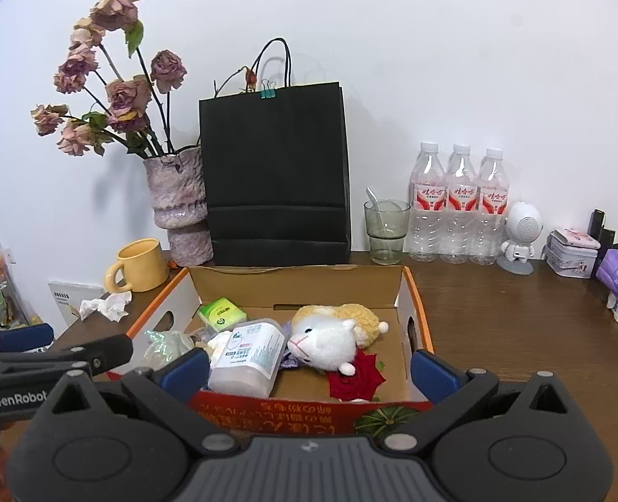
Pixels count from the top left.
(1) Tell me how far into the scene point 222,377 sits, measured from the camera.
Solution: 28.3 centimetres.
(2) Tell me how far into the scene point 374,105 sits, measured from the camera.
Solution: 52.6 centimetres.
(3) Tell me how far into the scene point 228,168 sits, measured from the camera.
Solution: 52.0 centimetres.
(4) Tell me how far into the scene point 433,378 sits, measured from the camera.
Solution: 10.8 centimetres.
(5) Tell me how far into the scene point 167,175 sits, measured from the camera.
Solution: 53.3 centimetres.
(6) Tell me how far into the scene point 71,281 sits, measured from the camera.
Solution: 94.0 centimetres.
